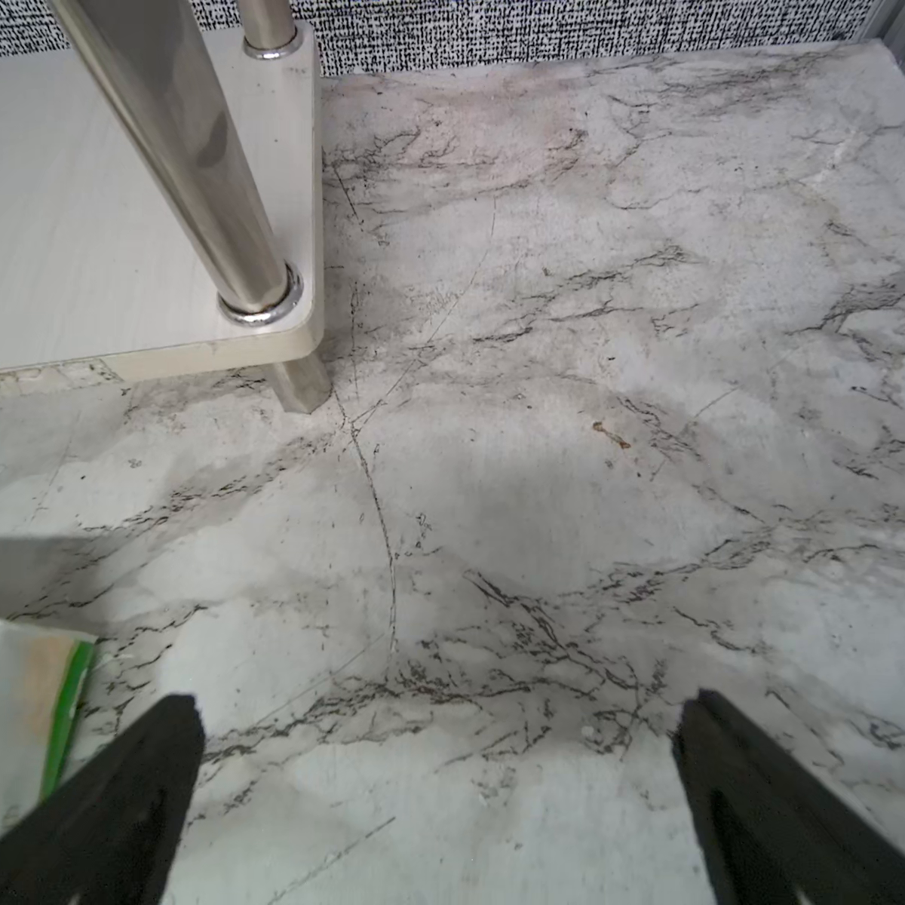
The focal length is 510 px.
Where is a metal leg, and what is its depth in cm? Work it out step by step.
Position in the image: (299, 381)
Edges: (275, 392), (328, 377)
Size in the image = sqrt((328 - 275)^2 + (392 - 377)^2) = 55 px
True size ≈ 2.4 cm
Depth = focal length * true size / size in the image = 510 * 2.4 / 55 = 22.3 cm
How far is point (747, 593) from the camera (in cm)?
19.5
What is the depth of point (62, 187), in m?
0.221
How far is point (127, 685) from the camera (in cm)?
19.2
